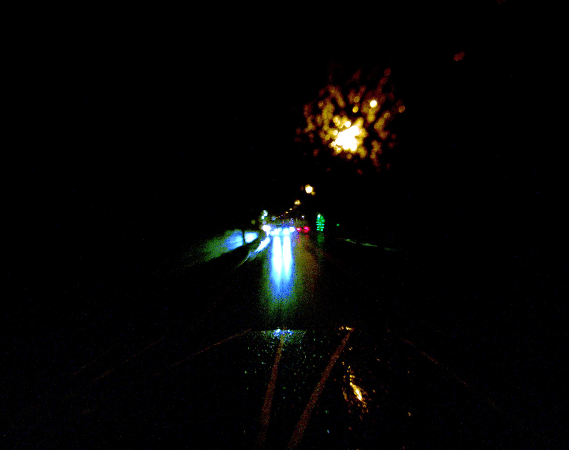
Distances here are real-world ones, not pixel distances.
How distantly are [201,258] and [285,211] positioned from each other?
4356 centimetres

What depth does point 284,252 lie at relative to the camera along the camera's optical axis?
12179 mm

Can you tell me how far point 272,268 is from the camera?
26.2ft

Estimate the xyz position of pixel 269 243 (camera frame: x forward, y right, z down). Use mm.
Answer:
(18984, -1503, 1552)

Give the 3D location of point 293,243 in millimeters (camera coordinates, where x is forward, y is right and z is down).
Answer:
(17461, 675, 1444)

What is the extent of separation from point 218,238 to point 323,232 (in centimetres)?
2499

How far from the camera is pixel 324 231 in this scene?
3318cm

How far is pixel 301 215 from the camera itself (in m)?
56.2

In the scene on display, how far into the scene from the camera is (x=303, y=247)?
14408 millimetres

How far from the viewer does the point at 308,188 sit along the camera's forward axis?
18.3 m

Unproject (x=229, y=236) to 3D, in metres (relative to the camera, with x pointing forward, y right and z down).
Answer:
(11.55, -3.22, 0.55)

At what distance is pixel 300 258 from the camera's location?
9.82m

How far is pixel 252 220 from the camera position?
68.1 ft

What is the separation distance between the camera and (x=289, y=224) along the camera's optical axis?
189 feet

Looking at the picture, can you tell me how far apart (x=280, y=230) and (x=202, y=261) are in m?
22.8

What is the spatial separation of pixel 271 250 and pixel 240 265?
225 inches
